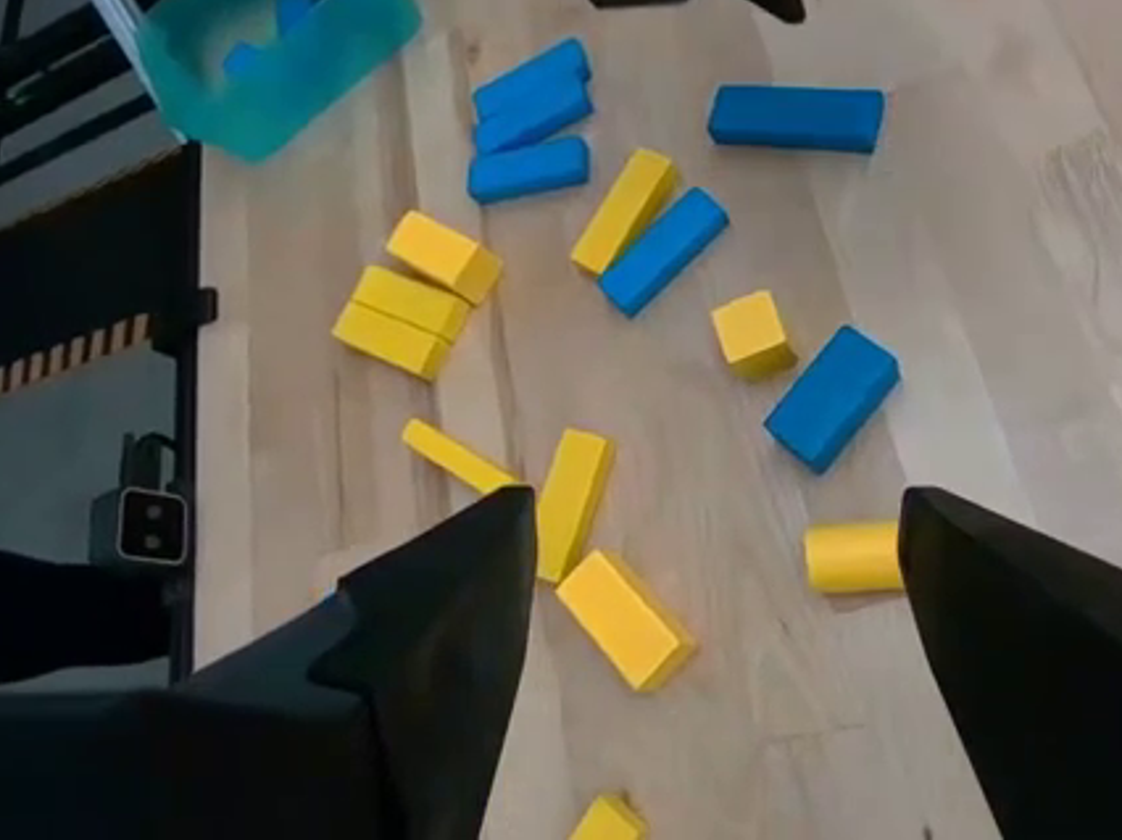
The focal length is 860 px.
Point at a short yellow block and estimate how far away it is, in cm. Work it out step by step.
Location: (438, 251)
Edge pixels: (395, 227), (493, 283)
Size in the image = √((493 - 395)² + (283 - 227)²) = 113 px
Real size ≈ 6.9 cm
Distance = focal length × real size / size in the image = 860 × 6.9 / 113 = 52.5 cm
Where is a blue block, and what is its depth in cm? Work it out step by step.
Location: (846, 380)
Edge pixels: (791, 449), (876, 345)
Size in the image = √((876 - 791)² + (449 - 345)²) = 134 px
Real size ≈ 6.0 cm
Distance = focal length × real size / size in the image = 860 × 6.0 / 134 = 38.5 cm
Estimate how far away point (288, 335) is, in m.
0.550
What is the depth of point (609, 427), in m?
0.446
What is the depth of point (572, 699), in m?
0.407
